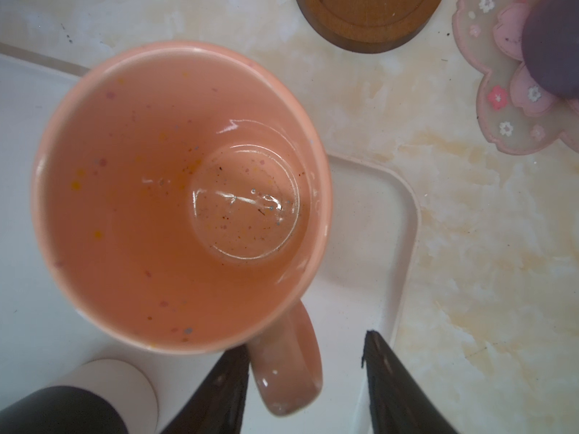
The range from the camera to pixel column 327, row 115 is 17 cm.
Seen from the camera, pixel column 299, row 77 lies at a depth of 17 cm.
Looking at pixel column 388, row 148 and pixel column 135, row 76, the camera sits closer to pixel column 135, row 76.
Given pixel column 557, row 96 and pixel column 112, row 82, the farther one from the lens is pixel column 557, row 96.
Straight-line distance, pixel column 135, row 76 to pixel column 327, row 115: 13 cm.
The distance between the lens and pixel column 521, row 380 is 17 cm.
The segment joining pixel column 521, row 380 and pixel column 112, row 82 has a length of 28 cm.
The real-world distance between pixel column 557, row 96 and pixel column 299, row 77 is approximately 19 cm.
